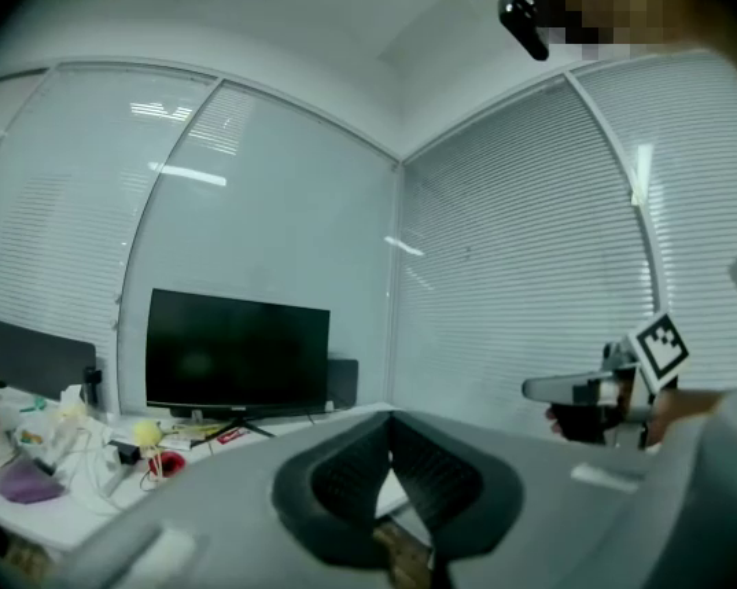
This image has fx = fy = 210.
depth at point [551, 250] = 56.2 cm
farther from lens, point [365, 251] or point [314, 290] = point [365, 251]
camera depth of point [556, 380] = 16.5 cm
